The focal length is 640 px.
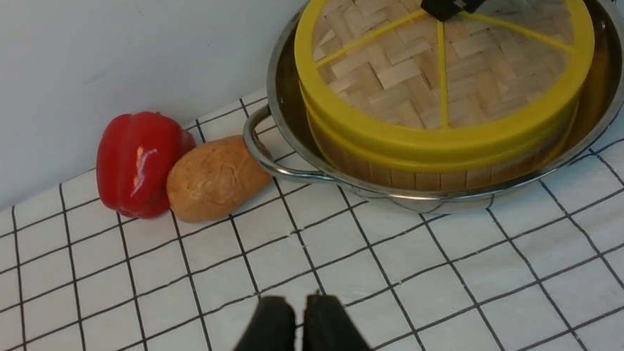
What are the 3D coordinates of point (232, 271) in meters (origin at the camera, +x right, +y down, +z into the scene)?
(-0.063, 0.075, 0.499)

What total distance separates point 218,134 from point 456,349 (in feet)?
0.942

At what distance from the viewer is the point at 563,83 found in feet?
1.450

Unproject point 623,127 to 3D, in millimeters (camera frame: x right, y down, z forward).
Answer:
(238, -36, 505)

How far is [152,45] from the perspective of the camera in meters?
0.536

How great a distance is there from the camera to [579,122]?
46.8 cm

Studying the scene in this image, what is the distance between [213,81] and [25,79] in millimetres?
161

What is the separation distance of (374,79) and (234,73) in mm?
173

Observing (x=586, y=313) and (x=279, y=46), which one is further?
(x=279, y=46)

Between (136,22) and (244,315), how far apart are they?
0.818 ft

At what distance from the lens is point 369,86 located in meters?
0.465

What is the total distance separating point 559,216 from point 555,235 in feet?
0.051

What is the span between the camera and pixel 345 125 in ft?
1.492

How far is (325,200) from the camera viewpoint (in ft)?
1.713

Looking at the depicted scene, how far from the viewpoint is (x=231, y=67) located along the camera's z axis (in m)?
0.585

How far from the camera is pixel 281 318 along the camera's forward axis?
103mm

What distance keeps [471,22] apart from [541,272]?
18.6 centimetres

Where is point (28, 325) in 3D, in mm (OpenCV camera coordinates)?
(-227, 120, 503)

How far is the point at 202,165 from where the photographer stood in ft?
1.616

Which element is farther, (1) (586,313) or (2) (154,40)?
(2) (154,40)
